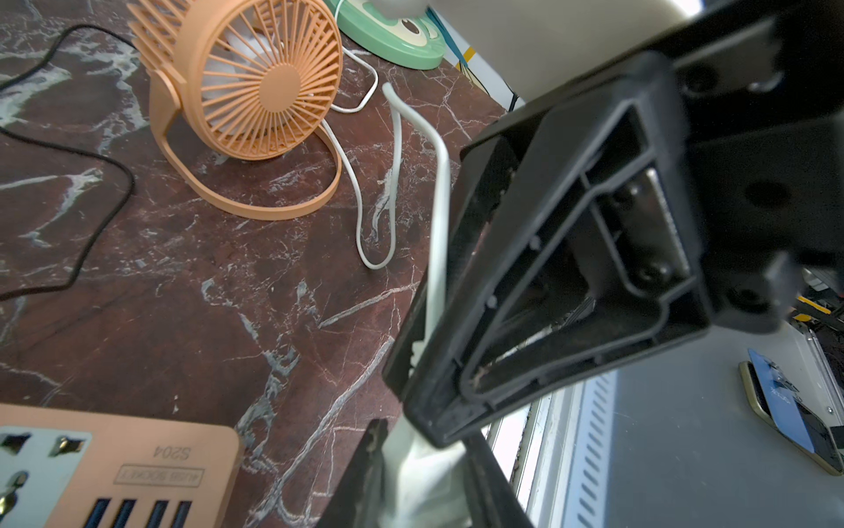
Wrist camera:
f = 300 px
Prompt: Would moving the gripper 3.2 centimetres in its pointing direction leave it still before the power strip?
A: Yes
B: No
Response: B

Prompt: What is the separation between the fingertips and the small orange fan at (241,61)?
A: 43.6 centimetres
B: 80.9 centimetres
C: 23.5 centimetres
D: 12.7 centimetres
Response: C

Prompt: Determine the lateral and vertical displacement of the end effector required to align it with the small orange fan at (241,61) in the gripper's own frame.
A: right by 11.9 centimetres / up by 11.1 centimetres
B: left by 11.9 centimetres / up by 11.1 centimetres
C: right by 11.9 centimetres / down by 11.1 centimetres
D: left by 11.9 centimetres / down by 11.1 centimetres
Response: B

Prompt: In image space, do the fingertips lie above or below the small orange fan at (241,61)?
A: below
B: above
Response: A

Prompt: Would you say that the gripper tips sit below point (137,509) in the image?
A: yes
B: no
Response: B

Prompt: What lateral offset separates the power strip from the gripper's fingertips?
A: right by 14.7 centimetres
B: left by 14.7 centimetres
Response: B

